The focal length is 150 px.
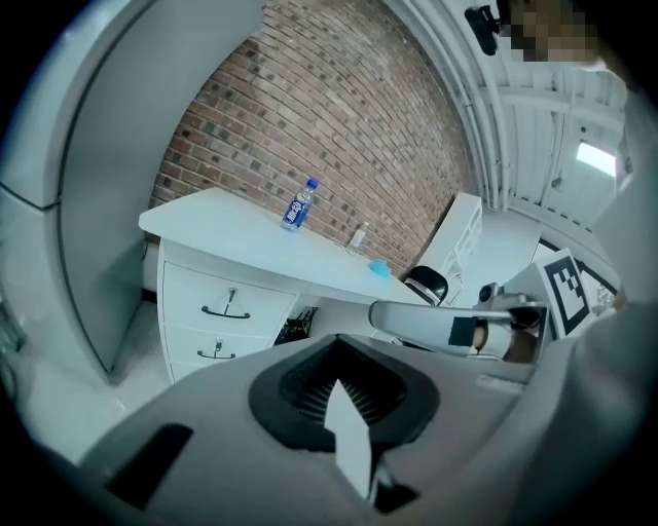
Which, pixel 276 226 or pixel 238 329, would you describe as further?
pixel 276 226

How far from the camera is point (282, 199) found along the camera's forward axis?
758mm

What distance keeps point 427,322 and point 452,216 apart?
189.2 centimetres

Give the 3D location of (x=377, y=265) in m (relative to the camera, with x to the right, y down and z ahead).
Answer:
(0.243, 0.031, 0.847)

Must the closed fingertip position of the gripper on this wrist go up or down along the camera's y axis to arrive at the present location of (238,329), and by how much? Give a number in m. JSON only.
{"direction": "down", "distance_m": 0.128}

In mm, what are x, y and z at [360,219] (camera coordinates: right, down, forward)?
(181, -283, 1049)

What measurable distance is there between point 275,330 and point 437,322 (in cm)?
43.2

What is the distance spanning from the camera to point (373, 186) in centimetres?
97.5

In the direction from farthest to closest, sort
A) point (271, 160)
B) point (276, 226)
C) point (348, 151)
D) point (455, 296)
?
point (455, 296)
point (348, 151)
point (271, 160)
point (276, 226)

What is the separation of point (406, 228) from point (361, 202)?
0.605 meters

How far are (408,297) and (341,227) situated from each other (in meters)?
0.590

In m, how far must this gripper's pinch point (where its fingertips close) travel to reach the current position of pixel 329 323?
0.968

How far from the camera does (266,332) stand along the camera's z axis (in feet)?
1.311

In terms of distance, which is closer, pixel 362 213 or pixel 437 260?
pixel 362 213

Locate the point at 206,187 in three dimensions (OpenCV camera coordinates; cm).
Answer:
(-58.7, -33.4, 55.7)

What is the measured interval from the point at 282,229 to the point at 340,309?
2.125ft

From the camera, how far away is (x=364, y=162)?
2.823ft

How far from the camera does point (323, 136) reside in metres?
0.686

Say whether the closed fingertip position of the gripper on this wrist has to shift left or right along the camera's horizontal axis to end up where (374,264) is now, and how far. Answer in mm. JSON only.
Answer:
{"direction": "right", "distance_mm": 219}

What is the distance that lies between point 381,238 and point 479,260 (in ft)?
5.343

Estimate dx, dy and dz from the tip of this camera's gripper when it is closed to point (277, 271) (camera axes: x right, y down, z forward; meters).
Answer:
(-0.108, -0.033, 0.152)

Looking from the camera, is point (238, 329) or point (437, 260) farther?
point (437, 260)

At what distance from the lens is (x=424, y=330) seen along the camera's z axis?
0.097m

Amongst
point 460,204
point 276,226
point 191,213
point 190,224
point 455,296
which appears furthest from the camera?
point 455,296

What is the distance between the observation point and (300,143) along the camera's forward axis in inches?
25.98

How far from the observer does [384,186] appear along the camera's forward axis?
1011mm

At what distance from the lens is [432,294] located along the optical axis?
1.337 m
